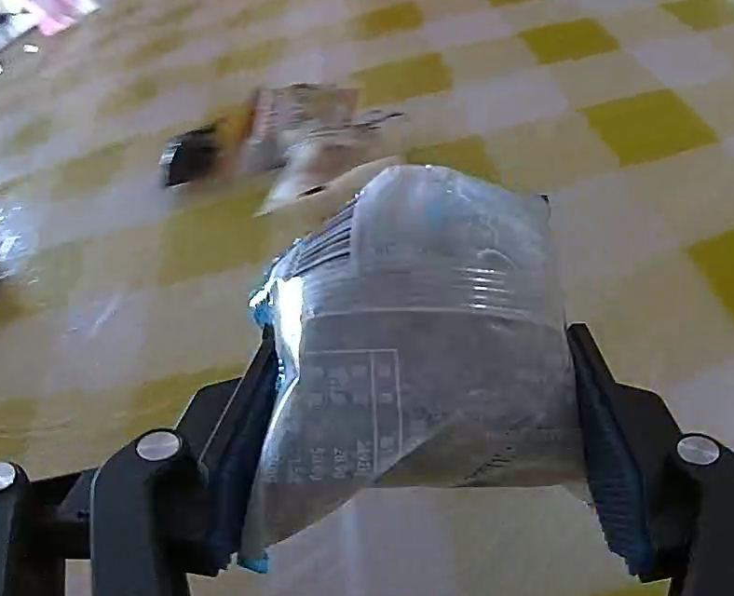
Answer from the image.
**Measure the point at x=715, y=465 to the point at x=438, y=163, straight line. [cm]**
Around 22.6 centimetres, point to point.

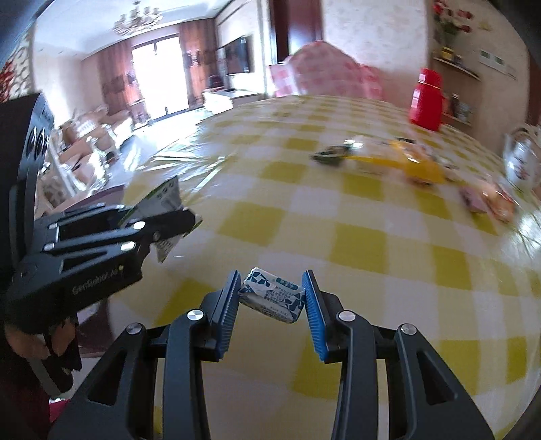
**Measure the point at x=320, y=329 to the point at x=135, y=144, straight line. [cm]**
Around 422.9 centimetres, point to point.

